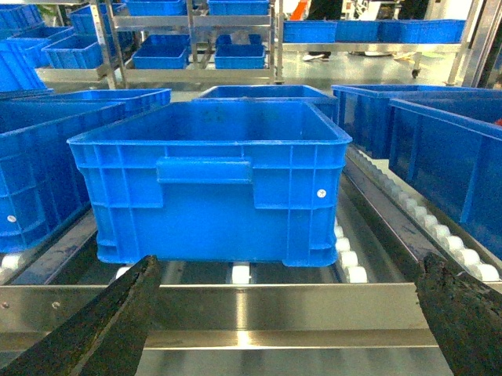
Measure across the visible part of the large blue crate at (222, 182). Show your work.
True size ≈ 29.0 cm
Endpoints: (85, 180), (337, 184)
Size in the image = √((337 − 85)² + (184 − 180)²) = 252 px
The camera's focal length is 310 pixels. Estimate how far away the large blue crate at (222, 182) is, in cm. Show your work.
Distance = focal length × true size / size in the image = 310 × 29.0 / 252 = 35.7 cm
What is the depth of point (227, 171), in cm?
33.1
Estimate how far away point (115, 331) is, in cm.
7.2
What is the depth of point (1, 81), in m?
0.963
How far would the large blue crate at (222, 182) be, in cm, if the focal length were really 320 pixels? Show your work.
Distance = focal length × true size / size in the image = 320 × 29.0 / 252 = 36.8 cm
